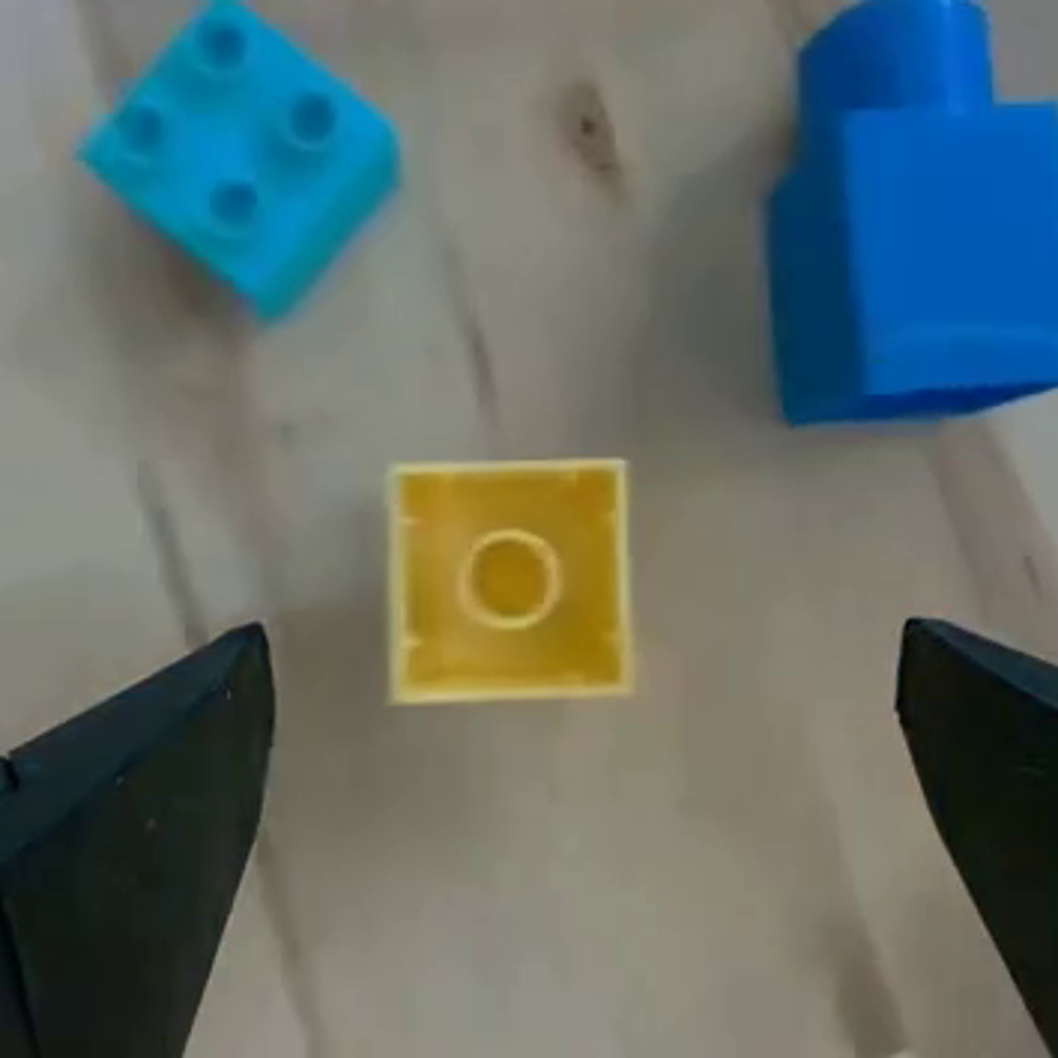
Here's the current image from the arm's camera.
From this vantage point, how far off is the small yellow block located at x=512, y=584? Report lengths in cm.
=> 13.3 centimeters.
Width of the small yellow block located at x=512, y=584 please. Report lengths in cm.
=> 3.2 centimeters.
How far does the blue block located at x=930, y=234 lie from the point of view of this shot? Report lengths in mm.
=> 127 millimeters.
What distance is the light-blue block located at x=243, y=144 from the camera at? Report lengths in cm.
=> 13.7 centimeters.
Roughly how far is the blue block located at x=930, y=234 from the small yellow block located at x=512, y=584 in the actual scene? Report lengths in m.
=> 0.072 meters.
